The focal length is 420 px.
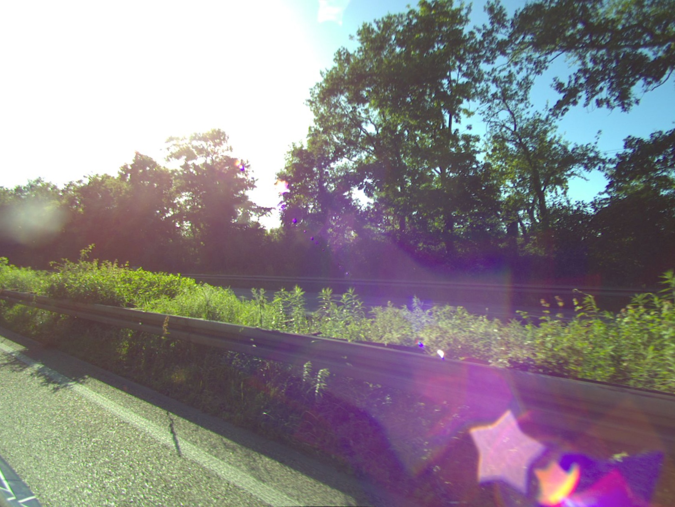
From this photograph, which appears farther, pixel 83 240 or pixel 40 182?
pixel 40 182

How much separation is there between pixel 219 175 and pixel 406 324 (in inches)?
1182

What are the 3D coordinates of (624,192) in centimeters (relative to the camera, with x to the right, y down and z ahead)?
(1099, -225, 1639)

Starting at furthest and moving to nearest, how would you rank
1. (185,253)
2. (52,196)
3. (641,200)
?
(52,196), (185,253), (641,200)

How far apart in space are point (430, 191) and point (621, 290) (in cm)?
982

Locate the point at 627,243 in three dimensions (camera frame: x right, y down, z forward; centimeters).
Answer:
(1209, -39, 1787)

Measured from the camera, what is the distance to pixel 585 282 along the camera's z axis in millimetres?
17527

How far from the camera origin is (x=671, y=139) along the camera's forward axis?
1352 cm

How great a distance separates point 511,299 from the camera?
1612 centimetres

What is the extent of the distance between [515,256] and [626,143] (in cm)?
638

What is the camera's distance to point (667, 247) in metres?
15.8

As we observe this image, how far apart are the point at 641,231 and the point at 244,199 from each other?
94.4ft

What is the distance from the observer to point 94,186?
54572 mm

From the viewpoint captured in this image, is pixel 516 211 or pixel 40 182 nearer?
pixel 516 211

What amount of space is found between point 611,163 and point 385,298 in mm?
10110

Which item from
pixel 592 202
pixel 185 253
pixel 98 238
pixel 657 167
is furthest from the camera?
pixel 98 238

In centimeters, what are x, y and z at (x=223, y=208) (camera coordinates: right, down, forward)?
(-968, -373, 3553)

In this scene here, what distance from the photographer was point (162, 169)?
134 ft

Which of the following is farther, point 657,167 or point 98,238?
point 98,238

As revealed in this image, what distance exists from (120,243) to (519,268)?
3837 centimetres

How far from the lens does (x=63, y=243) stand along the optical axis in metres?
62.1

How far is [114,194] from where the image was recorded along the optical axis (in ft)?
150

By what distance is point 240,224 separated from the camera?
42.5m
